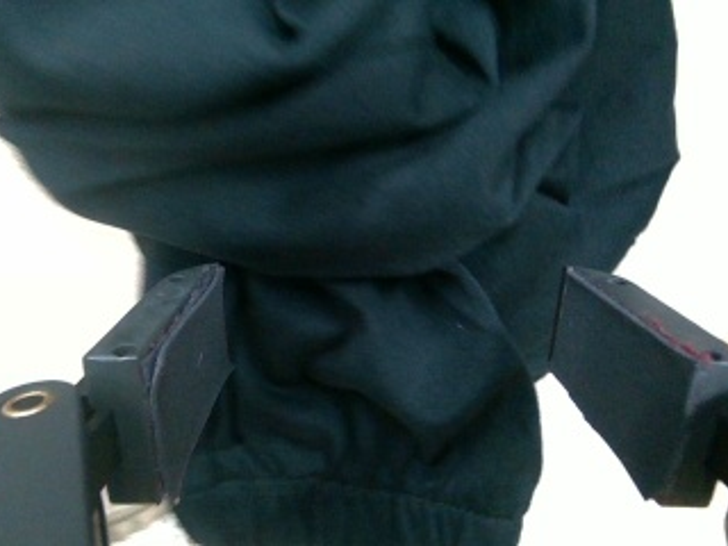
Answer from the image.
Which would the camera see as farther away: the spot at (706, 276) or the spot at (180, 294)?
Looks like the spot at (706, 276).
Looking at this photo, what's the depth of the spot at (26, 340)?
15.2 cm.
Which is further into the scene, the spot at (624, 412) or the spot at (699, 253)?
The spot at (699, 253), by depth.
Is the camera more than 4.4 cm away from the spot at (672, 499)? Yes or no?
Yes.
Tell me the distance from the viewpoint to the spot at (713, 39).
The camera is 23.5 cm from the spot at (713, 39).
